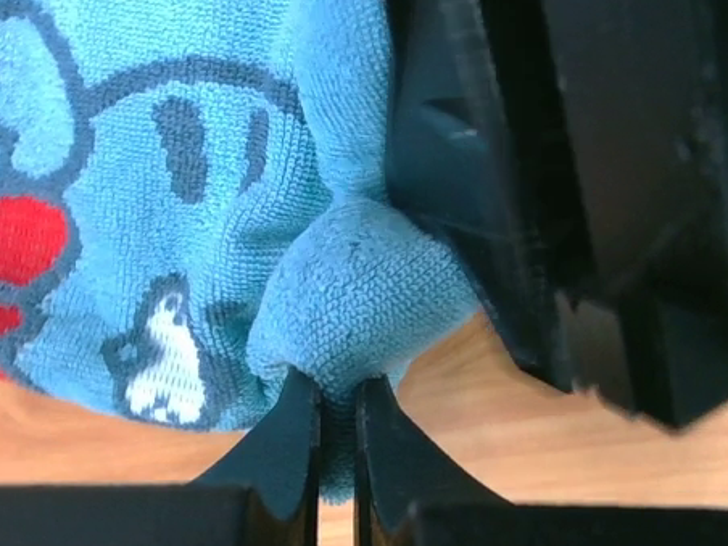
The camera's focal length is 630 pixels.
Operator: Which sits further from the lens, point x=414, y=115 or point x=81, y=361?
Robot: point x=81, y=361
Operator: Tell me the distance from the viewpoint to point x=300, y=413. (Unit: millimetres) Roughly is fine.
Robot: 108
Operator: Let me know the depth of point x=456, y=281. (Unit: millimetres) Roughly is fine.
Robot: 123
Operator: Distance of point x=424, y=211 from the lens? (Unit: millimetres) Roughly is fine.
Robot: 119
Operator: Checking: how far is point x=300, y=413 from point x=456, y=281? (Unit: millimetres) Roughly is fine.
Robot: 40
Operator: Give the depth of point x=123, y=237 relative to the camera. (Unit: millimetres) Roughly is fine.
Robot: 153
Operator: What depth would a depth sensor at the camera report for point x=395, y=182? (Unit: millimetres) Roughly is fine.
Robot: 125
